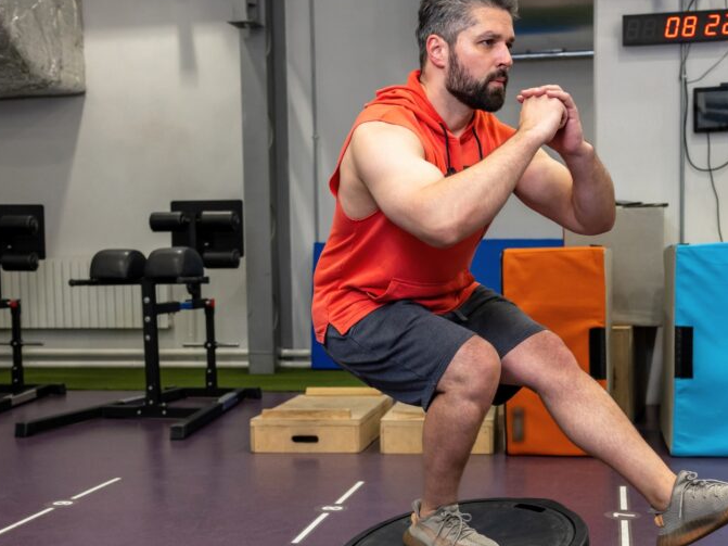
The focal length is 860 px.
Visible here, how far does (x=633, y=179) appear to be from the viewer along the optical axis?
15.6 ft

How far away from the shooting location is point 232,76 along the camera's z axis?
699cm

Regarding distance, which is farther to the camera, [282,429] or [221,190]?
[221,190]

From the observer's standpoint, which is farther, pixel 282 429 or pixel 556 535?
pixel 282 429

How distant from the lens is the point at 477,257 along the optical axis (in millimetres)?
6265

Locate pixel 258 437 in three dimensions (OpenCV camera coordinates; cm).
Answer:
(-49, 78, 412)

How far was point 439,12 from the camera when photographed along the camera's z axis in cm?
210

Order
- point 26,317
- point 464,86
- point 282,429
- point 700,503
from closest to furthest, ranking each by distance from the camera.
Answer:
point 700,503, point 464,86, point 282,429, point 26,317

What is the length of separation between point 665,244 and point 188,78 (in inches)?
164

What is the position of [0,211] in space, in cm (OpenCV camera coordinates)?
(-226, -38, 566)

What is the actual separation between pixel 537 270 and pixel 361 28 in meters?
3.62

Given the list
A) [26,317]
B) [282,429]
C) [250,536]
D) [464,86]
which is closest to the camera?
[464,86]

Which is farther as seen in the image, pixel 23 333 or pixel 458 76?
pixel 23 333

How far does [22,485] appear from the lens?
3678 mm

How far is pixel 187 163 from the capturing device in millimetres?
7078

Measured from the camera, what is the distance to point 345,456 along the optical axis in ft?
13.0

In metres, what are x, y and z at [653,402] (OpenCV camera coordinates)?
(1.67, 0.75, 4.82)

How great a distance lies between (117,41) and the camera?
7175 mm

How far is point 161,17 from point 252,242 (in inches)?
80.0

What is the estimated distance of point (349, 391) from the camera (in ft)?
15.9

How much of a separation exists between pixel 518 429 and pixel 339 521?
1.17 metres

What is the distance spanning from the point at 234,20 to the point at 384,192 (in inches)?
185

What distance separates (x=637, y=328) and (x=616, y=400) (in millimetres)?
639
